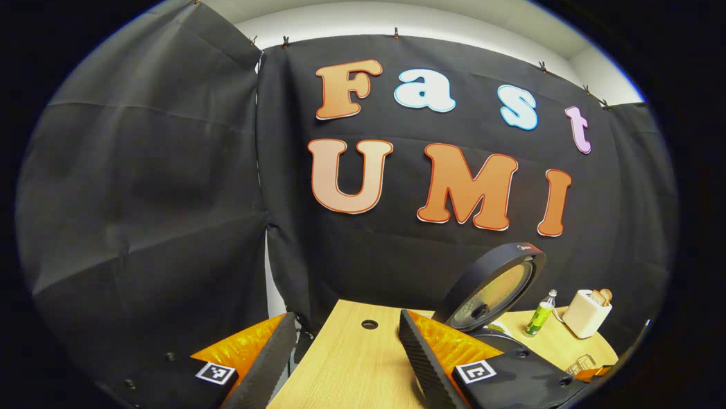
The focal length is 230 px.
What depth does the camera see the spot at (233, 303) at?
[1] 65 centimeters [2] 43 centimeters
1

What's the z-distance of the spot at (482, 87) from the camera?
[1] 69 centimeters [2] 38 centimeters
1

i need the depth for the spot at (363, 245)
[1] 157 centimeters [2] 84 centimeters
2

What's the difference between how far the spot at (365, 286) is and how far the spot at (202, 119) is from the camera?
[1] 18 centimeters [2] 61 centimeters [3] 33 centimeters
3

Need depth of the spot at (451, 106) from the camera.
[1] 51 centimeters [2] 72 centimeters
2

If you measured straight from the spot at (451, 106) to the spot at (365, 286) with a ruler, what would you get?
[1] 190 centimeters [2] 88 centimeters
2

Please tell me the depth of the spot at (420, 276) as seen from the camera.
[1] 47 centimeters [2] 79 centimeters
2

